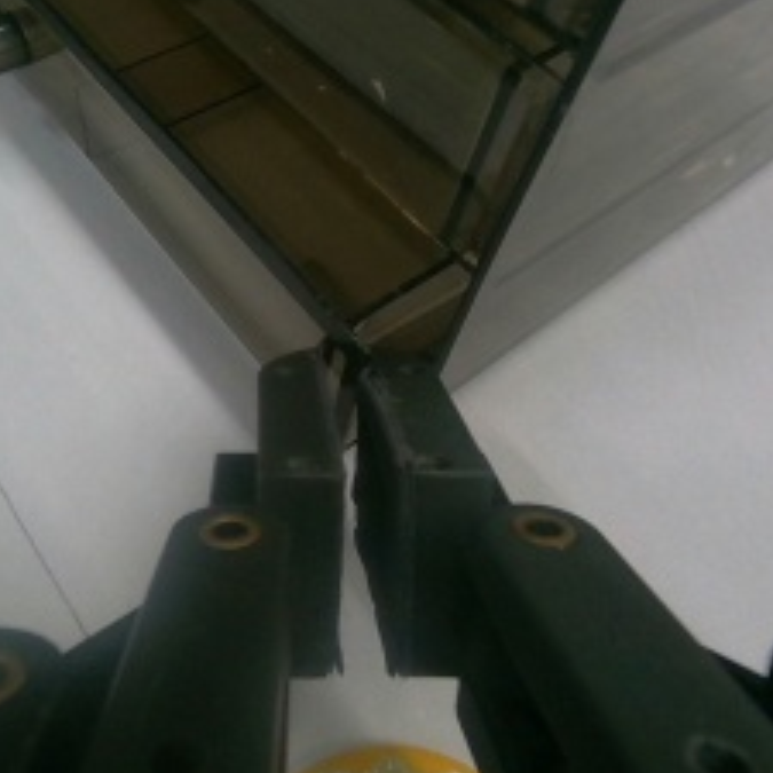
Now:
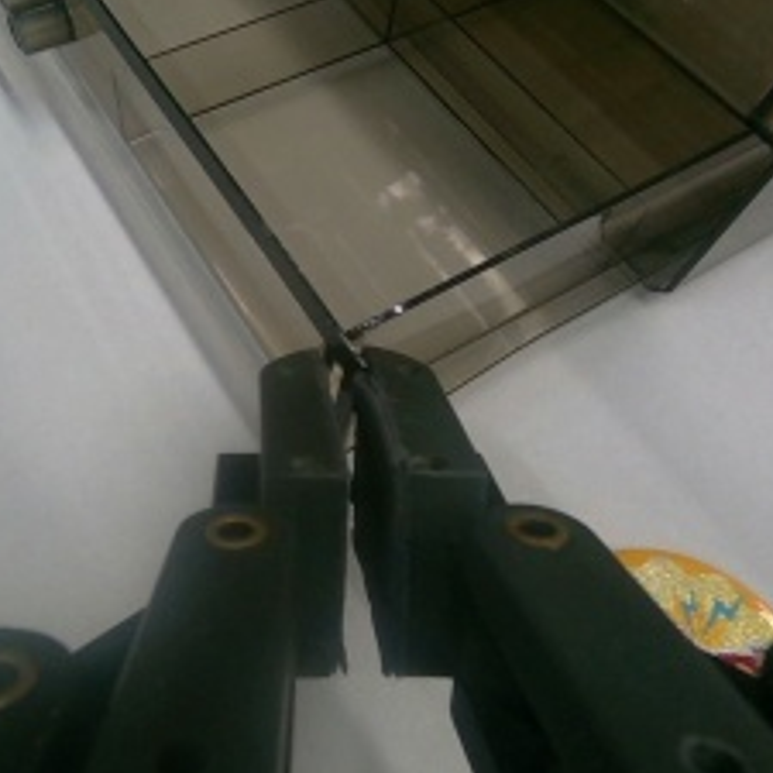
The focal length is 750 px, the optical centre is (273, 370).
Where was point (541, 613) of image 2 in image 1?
on the gripper
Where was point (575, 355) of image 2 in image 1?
hidden
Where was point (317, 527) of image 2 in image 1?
on the gripper
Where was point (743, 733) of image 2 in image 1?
on the gripper
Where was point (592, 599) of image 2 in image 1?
on the gripper
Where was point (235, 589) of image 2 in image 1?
on the gripper
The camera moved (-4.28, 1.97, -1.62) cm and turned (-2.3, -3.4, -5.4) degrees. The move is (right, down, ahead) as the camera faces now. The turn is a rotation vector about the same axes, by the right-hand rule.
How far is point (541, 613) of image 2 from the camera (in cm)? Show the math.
Same point in image 1: it moves with the camera, so can't triangulate
Depth ≈ 5.7 cm
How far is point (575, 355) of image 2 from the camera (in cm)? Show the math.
Same point in image 1: hidden, so can't triangulate
Depth ≈ 13.7 cm
